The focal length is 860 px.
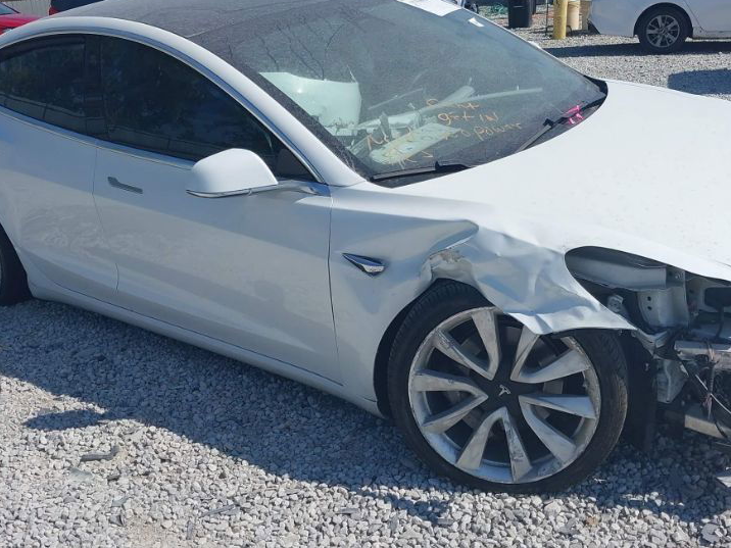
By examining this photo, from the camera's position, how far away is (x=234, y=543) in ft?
9.31

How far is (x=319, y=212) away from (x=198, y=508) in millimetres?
1108

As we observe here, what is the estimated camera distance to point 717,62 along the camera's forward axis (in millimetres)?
11423

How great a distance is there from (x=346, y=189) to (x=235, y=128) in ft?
1.87

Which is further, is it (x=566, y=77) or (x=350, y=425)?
(x=566, y=77)

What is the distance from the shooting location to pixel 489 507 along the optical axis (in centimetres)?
287

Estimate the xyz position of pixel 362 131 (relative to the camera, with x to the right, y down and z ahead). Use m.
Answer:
(-0.01, -0.54, 3.24)

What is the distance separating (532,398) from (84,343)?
2423mm

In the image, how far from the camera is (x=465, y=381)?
2.89 m

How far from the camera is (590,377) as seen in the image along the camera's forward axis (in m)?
2.69

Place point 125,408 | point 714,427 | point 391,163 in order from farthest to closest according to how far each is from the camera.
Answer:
point 125,408
point 391,163
point 714,427

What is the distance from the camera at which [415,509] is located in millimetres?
2910

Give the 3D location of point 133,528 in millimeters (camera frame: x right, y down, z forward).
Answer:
(-786, 859, 2955)

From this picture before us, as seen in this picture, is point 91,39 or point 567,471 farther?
point 91,39

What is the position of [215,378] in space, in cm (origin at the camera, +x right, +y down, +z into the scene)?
(-66, 46, 384)

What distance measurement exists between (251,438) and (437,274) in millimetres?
1088

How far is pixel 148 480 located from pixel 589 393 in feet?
5.31

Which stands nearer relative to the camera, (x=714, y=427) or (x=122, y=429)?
(x=714, y=427)

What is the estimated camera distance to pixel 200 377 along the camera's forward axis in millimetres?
3861

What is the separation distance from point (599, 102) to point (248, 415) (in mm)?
2083

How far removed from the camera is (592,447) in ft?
9.04

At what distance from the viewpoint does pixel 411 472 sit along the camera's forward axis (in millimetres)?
3097

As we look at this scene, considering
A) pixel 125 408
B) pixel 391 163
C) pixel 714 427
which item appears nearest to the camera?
pixel 714 427
